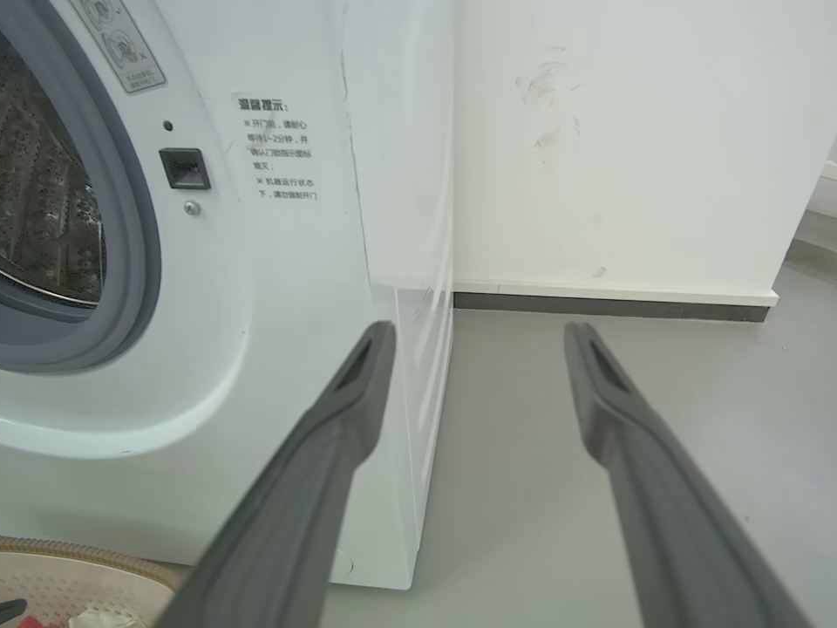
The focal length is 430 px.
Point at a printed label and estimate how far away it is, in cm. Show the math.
Location: (279, 153)
Edges: (268, 95), (287, 206)
Size in pixels = √((287 − 268)² + (206 − 95)²) = 113 px
True size ≈ 5.2 cm
Distance from the camera = focal length × true size / size in pixels = 430 × 5.2 / 113 = 19.8 cm
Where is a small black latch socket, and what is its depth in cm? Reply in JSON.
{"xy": [182, 160], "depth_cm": 23.1}
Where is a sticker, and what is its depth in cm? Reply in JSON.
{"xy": [120, 33], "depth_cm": 19.7}
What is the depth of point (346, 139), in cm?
20.3
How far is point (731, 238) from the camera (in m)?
0.838
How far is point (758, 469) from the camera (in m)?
0.640
